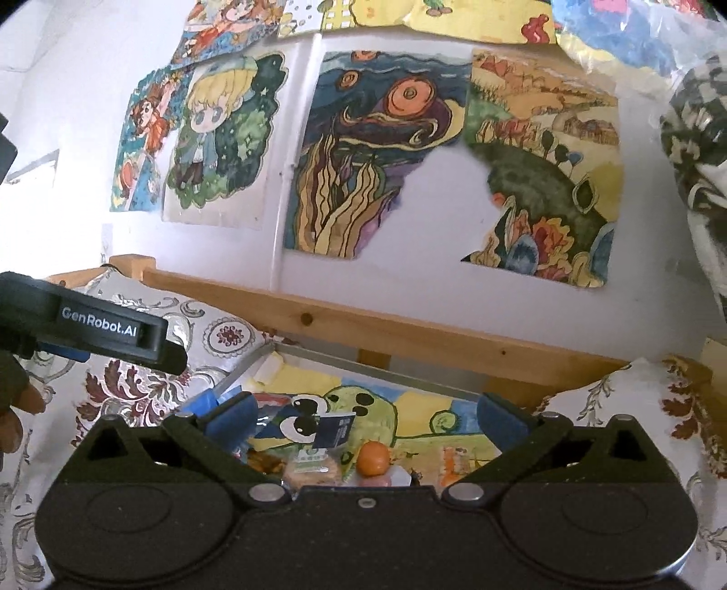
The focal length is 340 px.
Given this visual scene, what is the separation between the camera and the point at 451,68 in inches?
16.90

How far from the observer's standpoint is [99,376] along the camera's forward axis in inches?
12.40

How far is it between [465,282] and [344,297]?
193 mm

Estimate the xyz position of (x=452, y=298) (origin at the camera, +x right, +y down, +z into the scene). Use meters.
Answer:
(0.129, -0.021, 0.505)

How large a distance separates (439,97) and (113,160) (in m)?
0.802

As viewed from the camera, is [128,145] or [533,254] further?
[128,145]

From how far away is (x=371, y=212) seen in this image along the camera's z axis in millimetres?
510

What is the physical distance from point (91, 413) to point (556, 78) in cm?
80.2

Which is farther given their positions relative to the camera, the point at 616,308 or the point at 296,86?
the point at 296,86

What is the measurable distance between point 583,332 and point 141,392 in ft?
2.063

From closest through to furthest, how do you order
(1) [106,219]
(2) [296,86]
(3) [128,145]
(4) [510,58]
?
(4) [510,58]
(2) [296,86]
(3) [128,145]
(1) [106,219]

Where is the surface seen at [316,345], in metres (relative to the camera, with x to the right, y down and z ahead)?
(-0.076, 0.049, 0.497)

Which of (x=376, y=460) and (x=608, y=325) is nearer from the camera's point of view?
(x=376, y=460)

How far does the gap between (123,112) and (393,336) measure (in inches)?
35.41

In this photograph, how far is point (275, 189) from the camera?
537 mm

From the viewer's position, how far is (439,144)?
463 mm

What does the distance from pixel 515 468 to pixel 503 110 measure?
0.530 metres

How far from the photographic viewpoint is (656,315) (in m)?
0.416

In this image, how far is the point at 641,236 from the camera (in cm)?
40.3

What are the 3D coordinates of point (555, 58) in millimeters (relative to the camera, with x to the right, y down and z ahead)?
(309, -418, 374)

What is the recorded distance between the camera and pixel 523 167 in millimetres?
436

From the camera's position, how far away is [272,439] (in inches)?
14.25

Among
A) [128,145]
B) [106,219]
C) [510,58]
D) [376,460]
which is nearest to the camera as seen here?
[376,460]
